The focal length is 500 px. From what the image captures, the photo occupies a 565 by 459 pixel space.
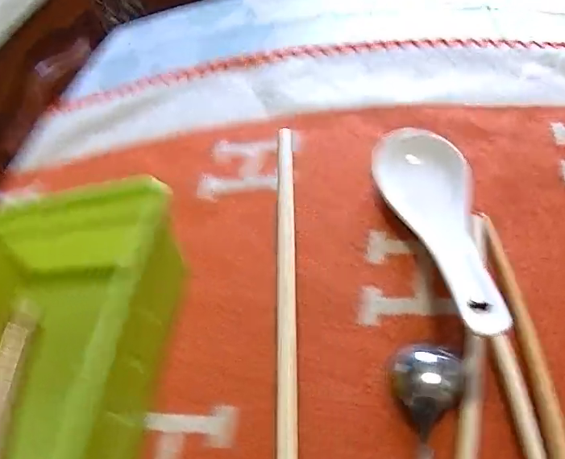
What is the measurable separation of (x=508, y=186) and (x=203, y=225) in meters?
0.141

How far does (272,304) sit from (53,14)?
53.4 centimetres

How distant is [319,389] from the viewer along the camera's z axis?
16.7cm

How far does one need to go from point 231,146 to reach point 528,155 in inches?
5.98

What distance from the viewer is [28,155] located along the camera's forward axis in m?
0.340

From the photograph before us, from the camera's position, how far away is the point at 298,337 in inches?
7.18

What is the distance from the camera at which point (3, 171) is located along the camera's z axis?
45.7cm

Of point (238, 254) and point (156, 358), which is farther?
point (238, 254)

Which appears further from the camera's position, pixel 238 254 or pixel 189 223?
pixel 189 223

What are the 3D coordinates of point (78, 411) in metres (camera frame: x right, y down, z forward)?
(-0.062, 0.052, 0.133)

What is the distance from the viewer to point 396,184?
207mm

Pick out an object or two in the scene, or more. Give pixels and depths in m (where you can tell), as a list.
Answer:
- green tray (130, 367): 0.162 m
- red-banded chopstick (284, 319)
- white ceramic spoon (435, 214): 0.192 m

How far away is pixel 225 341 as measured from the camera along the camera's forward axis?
19.0 centimetres

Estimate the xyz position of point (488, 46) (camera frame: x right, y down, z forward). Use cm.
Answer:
(12.6, -12.3, 27.9)

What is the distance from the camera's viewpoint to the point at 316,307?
0.189 metres

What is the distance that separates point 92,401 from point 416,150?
16.8 centimetres

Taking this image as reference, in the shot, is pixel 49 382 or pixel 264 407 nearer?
pixel 264 407

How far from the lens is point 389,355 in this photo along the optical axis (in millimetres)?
168
